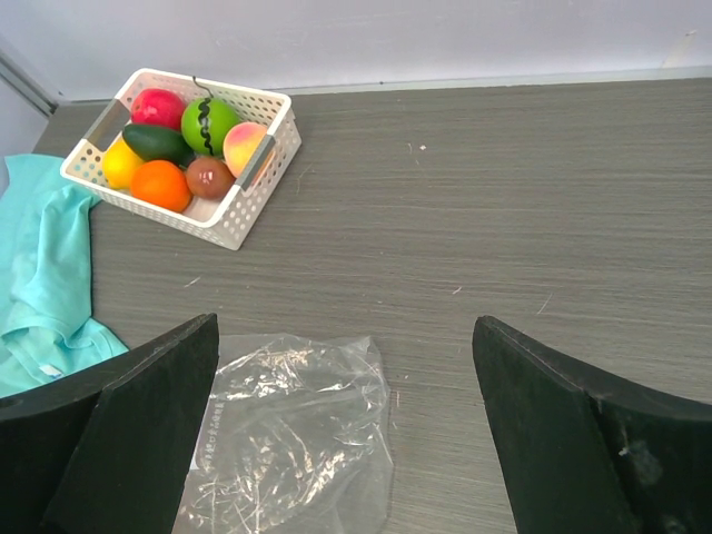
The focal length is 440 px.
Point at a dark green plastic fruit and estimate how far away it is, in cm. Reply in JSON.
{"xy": [151, 141], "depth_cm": 60.8}
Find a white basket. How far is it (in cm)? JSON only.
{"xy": [224, 223], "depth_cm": 52.7}
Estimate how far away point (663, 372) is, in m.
0.412
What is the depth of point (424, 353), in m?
0.472
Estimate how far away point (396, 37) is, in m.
0.596
